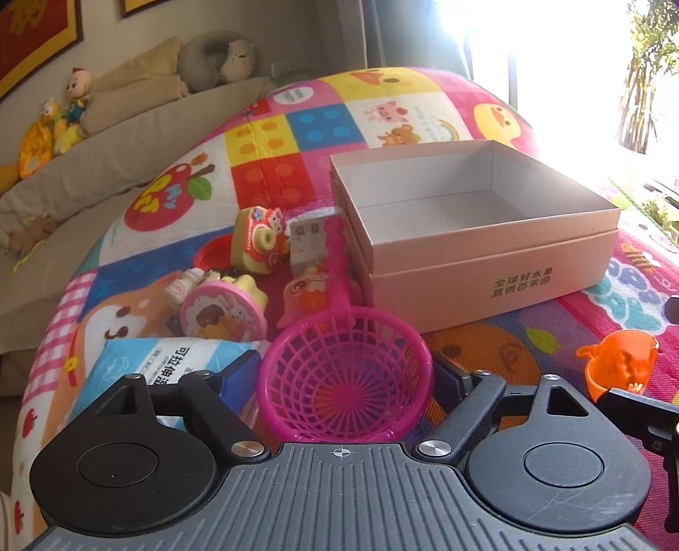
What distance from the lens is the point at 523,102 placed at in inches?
81.32

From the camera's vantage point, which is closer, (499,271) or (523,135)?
(499,271)

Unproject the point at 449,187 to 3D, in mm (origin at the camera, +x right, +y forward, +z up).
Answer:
(125, 338, 106)

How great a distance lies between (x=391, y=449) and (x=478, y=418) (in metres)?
0.027

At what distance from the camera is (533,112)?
1.990 metres

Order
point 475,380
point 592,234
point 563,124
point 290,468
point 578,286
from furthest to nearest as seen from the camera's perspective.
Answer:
point 563,124 → point 578,286 → point 592,234 → point 475,380 → point 290,468

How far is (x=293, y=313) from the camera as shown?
0.180 m

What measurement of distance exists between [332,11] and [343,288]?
3.092 ft

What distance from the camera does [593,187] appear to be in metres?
0.368

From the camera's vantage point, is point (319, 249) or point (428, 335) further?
point (319, 249)

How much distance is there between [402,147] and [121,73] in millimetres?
1277

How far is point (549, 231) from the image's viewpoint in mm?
159

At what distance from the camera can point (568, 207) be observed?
21.5 cm

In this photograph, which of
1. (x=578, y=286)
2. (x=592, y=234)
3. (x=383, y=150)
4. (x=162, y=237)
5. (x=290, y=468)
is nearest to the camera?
(x=290, y=468)

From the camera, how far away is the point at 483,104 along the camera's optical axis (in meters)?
0.499

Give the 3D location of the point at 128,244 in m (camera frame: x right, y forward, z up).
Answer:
(-0.262, 0.327, 0.044)

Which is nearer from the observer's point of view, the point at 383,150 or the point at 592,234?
the point at 592,234

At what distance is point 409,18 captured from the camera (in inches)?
32.21

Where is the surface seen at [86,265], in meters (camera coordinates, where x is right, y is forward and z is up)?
(-0.325, 0.311, 0.018)

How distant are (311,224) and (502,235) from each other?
18.1 centimetres

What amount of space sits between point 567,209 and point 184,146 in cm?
112.9

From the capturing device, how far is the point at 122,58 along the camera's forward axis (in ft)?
2.748

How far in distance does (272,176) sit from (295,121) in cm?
11.6
